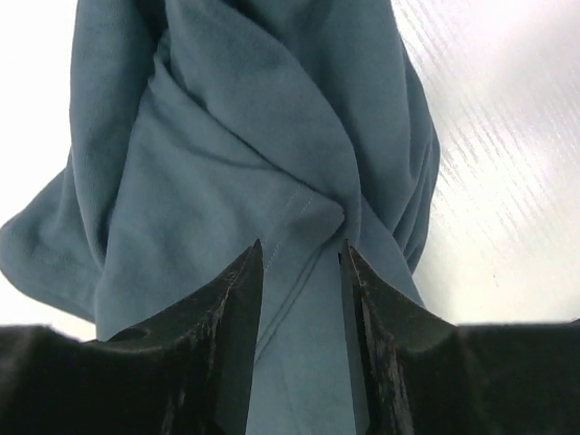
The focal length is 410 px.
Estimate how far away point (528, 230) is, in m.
0.215
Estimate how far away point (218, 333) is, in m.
0.085
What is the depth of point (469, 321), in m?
0.230
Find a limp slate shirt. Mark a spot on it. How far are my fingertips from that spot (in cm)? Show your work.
Where the fingertips would meet: at (301, 257), depth ≈ 14.9 cm
Limp slate shirt: at (248, 106), depth ≈ 14.4 cm
Forward = object depth - fingertip depth = 14.4 - 14.9 = -0.5 cm
Right of the fingertips ≈ -1.8 cm
Down from the fingertips ≈ -5.4 cm
Distance = √(forward² + right² + down²) = √((-0.5)² + (-1.8)² + (-5.4)²) = 5.7 cm
